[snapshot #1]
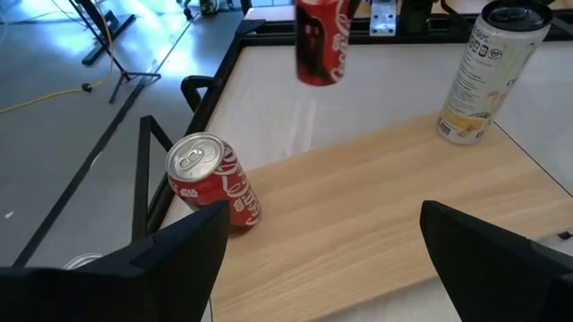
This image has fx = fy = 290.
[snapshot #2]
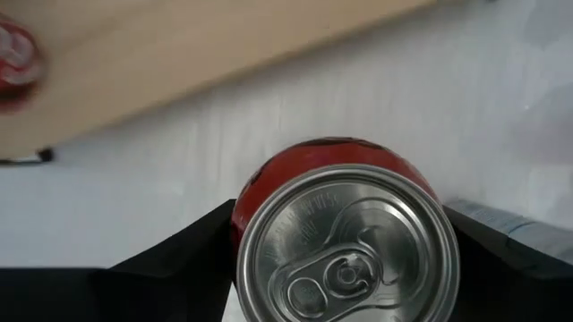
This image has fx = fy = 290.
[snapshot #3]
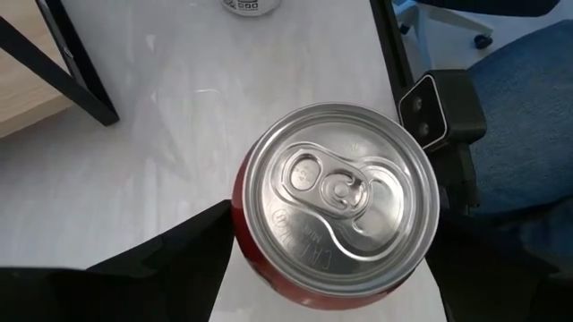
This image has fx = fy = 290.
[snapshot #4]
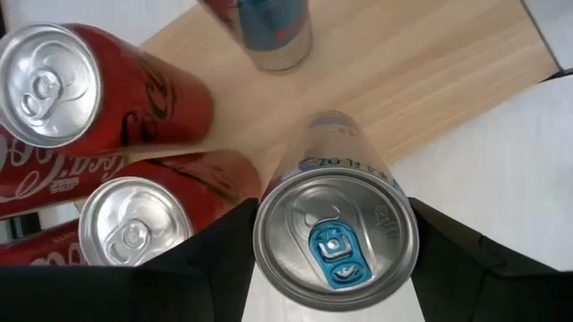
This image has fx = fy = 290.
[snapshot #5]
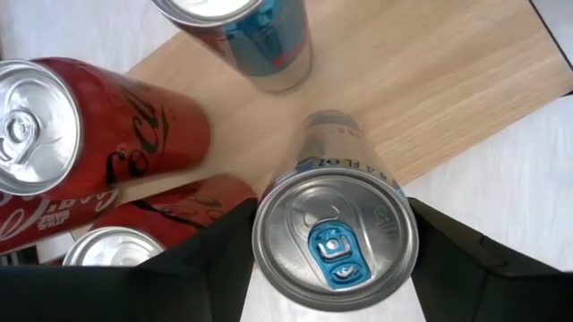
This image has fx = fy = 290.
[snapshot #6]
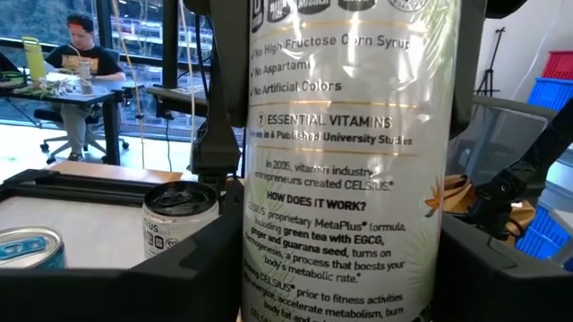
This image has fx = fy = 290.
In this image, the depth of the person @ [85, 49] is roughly 236.8 centimetres.
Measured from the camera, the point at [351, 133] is 6.2 centimetres away.
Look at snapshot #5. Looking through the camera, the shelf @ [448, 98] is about 20.5 centimetres away.
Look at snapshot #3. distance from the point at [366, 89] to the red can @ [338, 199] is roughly 17.4 centimetres
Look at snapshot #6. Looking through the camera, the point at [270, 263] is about 6.9 centimetres away.
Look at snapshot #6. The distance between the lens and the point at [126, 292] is 4.2 centimetres.
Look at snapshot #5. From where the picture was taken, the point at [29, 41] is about 29.6 centimetres away.
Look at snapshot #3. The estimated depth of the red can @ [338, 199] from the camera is 8.2 centimetres.
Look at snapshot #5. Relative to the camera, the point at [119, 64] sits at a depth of 28.6 centimetres.
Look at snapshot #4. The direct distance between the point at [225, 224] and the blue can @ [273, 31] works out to 10.3 centimetres.
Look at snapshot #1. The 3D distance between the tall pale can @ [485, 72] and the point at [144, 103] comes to 211.6 centimetres.
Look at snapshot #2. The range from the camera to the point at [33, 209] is 24.0 centimetres.
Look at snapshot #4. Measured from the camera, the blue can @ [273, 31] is 14.4 centimetres away.
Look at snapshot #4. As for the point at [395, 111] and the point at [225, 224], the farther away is the point at [395, 111].
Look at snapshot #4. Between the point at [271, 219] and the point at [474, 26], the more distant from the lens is the point at [474, 26].
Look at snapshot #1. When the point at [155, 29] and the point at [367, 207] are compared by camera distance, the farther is the point at [155, 29].
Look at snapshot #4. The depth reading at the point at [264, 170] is 24.0 centimetres.
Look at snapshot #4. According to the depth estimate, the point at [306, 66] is 23.0 centimetres from the camera.
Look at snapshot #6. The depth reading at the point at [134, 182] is 60.2 centimetres.
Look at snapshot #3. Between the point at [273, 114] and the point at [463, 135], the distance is 12.9 centimetres.
